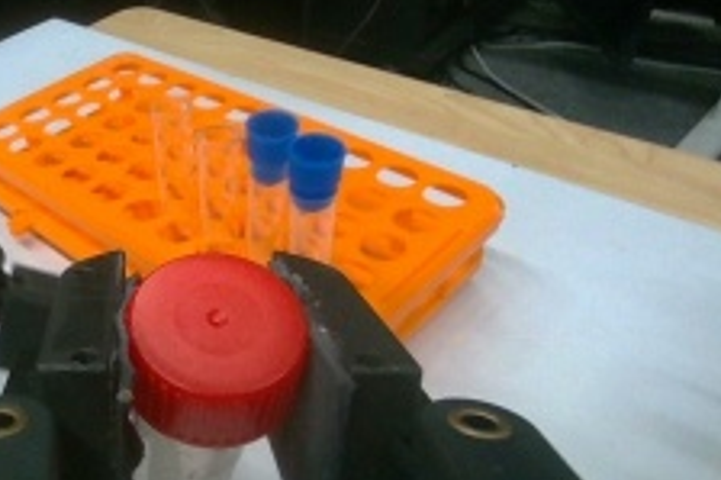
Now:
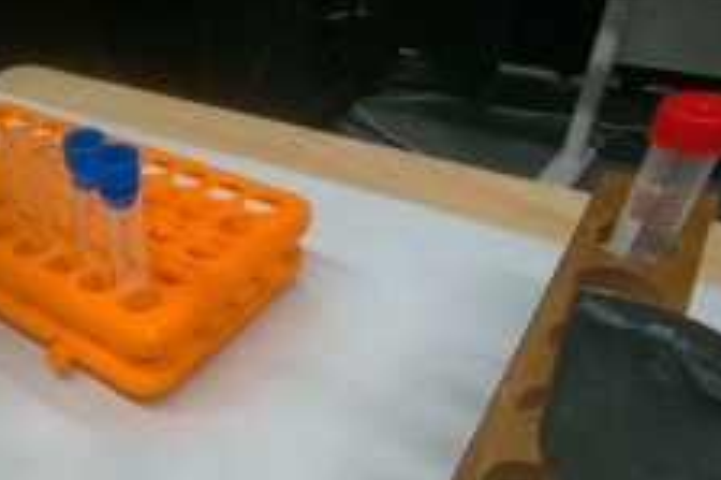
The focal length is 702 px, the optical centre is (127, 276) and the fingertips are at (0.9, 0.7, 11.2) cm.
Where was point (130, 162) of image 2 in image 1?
[335, 160]
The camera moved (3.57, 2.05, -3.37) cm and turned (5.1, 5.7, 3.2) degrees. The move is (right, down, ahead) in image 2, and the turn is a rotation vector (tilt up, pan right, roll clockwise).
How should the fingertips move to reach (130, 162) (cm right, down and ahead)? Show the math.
In image 1: (335, 160)
Lens distortion: small
With the camera's turn undone = (335, 160) rotated by (-5.1, -5.7, -3.2) degrees = (254, 216)
Shift in x = 254 - 130 = 124 px
Pixels from centre = 254 - 127 = 127 px
Depth = (focal length * move right - pixels from centre * move ahead) / shift = (702 * 3.57 - 127 * (-3.37)) / 124 = (2506.14 - (-427.99)) / 124 = 2934.13 / 124 = 23.7 cm
Right of the camera = (x - centre x) * depth / focal length = (130 - 127) * 23.7 / 702 = 0.1 cm
Down from the camera = (y - centre y) * depth / focal length = (162 - 276) * 23.7 / 702 = -3.8 cm
From the fingertips = (right, down, depth) - fingertips = (0.1, -3.8, 23.7) - (0.9, 0.7, 11.2) = (-0.8, -4.5, 12.5) cm
Between the fingers? no
